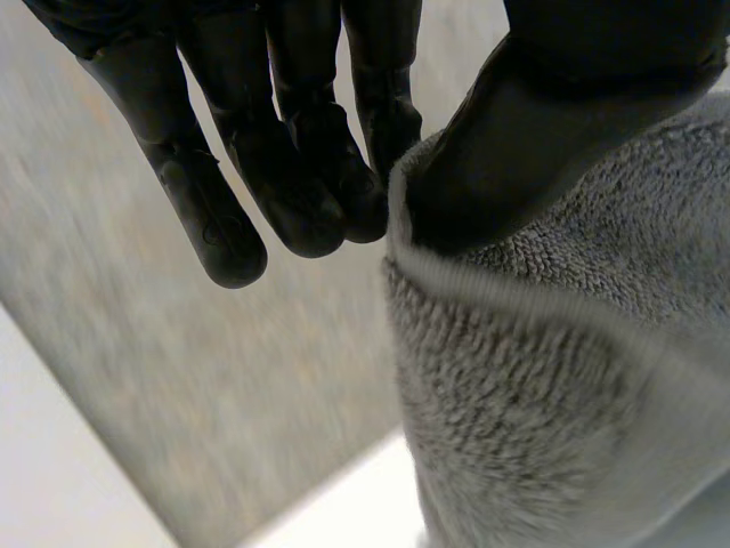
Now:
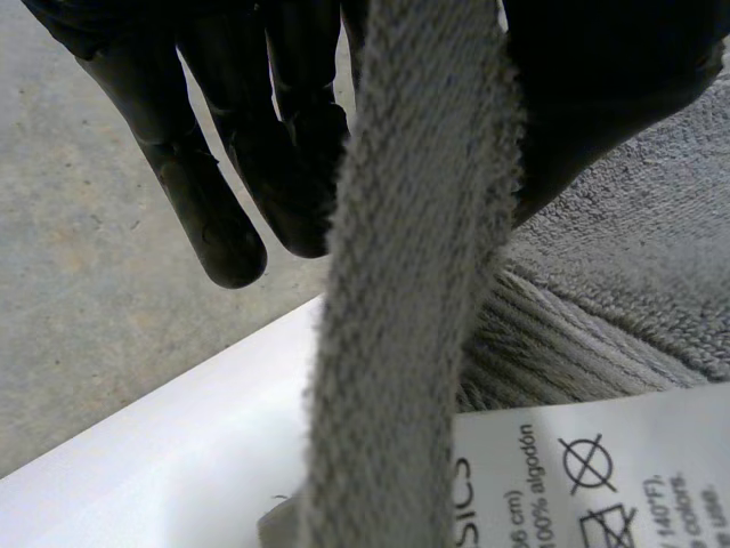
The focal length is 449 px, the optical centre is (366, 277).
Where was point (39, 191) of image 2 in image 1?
[278, 316]
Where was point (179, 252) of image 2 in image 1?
[365, 343]
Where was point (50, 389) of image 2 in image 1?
[296, 443]
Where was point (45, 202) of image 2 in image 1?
[282, 323]
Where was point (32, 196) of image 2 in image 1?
[275, 320]
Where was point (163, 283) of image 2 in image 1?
[357, 366]
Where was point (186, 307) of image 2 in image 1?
[373, 381]
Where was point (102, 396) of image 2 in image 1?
[326, 446]
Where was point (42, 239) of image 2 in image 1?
[283, 346]
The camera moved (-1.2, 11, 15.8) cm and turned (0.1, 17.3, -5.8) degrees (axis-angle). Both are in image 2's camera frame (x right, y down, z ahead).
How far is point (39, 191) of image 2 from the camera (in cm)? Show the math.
In image 1: (278, 316)
Lens distortion: small
With the camera's turn undone = (278, 316) rotated by (-0.1, -17.3, 5.8) degrees = (119, 304)
Disparity in y = 304 - 191 = 113 px
Pixels from centre = 304 - 277 = 27 px
Depth = (focal length * move down - pixels from centre * move ahead) / disparity = (449 * 11 - 27 * 15.8) / 113 = (4939 - 426.6) / 113 = 4512.4 / 113 = 39.9 cm
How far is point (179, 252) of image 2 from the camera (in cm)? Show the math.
In image 1: (365, 343)
Lens distortion: small
With the camera's turn undone = (365, 343) rotated by (-0.1, -17.3, 5.8) degrees = (218, 340)
Disparity in y = 340 - 252 = 88 px
Pixels from centre = 340 - 277 = 63 px
Depth = (focal length * move down - pixels from centre * move ahead) / disparity = (449 * 11 - 63 * 15.8) / 88 = (4939 - 995.4) / 88 = 3943.6 / 88 = 44.8 cm
